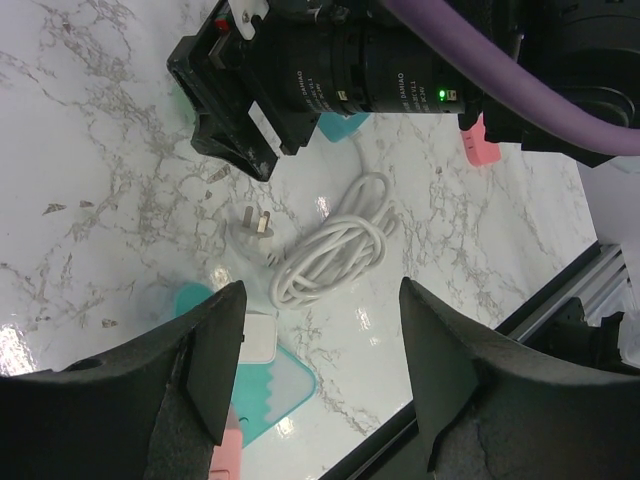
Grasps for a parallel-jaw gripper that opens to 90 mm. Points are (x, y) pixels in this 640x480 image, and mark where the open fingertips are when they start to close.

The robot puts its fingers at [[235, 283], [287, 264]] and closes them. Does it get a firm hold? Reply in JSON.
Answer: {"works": false, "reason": "slips"}

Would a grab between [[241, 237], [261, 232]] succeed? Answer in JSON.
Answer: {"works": false, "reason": "too_narrow"}

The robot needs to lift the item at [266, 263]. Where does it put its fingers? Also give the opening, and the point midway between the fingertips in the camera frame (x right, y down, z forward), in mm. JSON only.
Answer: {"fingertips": [[224, 246], [278, 231]], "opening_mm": 53, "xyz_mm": [-65, -3, 348]}

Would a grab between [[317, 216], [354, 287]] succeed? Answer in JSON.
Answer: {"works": true}

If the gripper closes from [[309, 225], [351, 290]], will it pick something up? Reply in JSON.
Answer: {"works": true}

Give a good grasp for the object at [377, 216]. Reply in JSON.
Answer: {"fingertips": [[316, 214], [367, 281]]}

